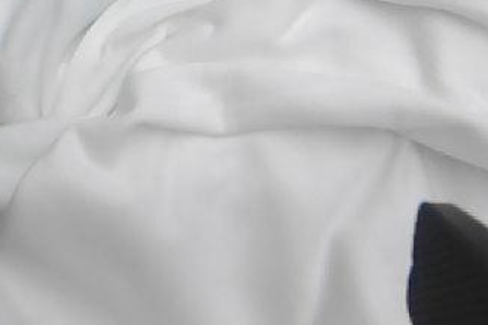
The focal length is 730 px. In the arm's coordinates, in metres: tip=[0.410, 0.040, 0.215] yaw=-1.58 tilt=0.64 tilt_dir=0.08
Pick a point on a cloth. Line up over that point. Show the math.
Cloth: pixel (274, 3)
Going straight down, the gripper lands at: (202, 264)
Error right in the picture ≈ 0.025 m
Error up in the picture ≈ 0.089 m
Picture right, in the arm's axes = (cos(yaw), sin(yaw)) = (cos(-1.58), sin(-1.58)) = (-0.009, -1.000)
Picture up, in the arm's axes = (-sin(yaw), cos(yaw)) = (1.000, -0.009)
Move = error right × picture right + error up × picture up = 0.025 × (-0.009, -1.000) + 0.089 × (1.000, -0.009) = (0.089, -0.026) m
Target = tip + move = (0.410, 0.040) + (0.089, -0.026) = (0.499, 0.014) m
Distance to move = √(0.089² + (-0.026)²) = 0.093 m
Lined up already (within 0.02 m)? 0.093 ≥ 0.02, so no
